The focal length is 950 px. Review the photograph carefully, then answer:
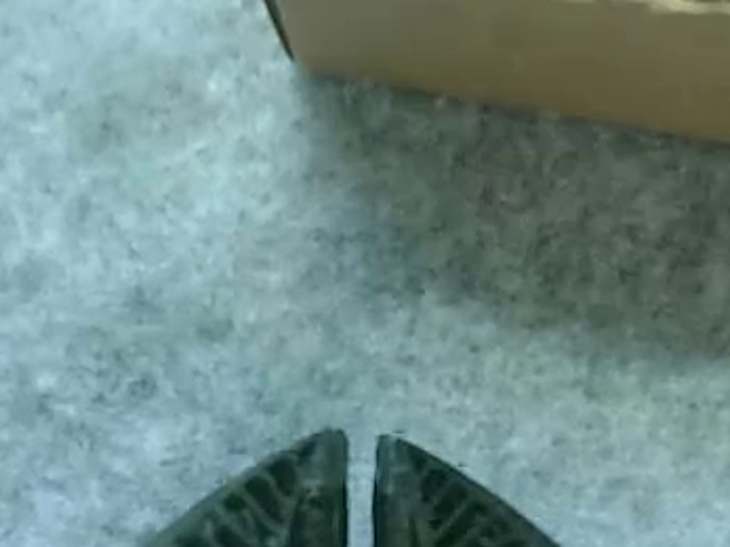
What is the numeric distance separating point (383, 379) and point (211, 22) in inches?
2.42

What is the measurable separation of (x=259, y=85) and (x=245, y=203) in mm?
19

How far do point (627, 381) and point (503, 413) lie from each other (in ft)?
0.062

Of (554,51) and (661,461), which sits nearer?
(554,51)

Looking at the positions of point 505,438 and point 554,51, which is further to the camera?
point 505,438

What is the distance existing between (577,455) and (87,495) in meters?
0.071

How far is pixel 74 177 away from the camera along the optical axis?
0.146 meters

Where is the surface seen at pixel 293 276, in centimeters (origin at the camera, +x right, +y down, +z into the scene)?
(-1.1, 0.0, 14.2)

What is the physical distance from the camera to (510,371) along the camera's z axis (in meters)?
0.138

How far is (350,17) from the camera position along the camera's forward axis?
0.392 ft

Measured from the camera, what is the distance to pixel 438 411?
0.452 feet

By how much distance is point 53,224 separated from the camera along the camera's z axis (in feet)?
0.477

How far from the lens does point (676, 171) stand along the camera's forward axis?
0.142 meters

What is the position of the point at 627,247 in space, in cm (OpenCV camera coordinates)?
(3.9, -0.4, 14.0)

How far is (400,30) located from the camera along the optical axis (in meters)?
0.119

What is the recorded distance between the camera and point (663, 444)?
135mm

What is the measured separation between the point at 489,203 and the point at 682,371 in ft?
0.124

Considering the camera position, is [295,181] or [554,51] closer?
[554,51]

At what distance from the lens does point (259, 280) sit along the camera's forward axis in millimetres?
142

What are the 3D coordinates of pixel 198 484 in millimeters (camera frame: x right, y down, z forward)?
(-24, 31, 138)
